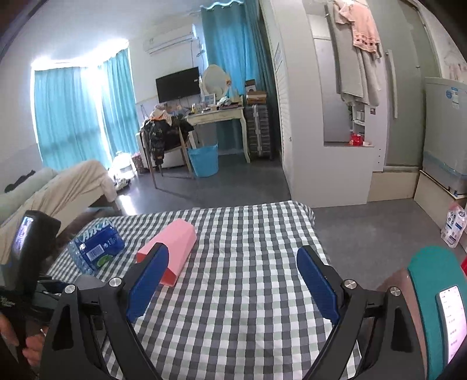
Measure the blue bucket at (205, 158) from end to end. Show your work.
Actual span ≈ 34.0 cm
Endpoints: (202, 147), (207, 176)
Span in pixels = √((207 - 202)² + (176 - 147)²) = 29 px
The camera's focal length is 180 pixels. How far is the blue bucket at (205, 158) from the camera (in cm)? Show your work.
Distance from the camera = focal length · actual span / span in pixels = 180 · 34.0 / 29 = 211.0 cm
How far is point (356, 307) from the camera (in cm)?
4.8
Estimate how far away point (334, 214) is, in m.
1.104
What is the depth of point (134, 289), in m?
0.062
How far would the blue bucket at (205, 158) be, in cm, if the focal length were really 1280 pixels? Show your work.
Distance from the camera = focal length · actual span / span in pixels = 1280 · 34.0 / 29 = 1500.7 cm
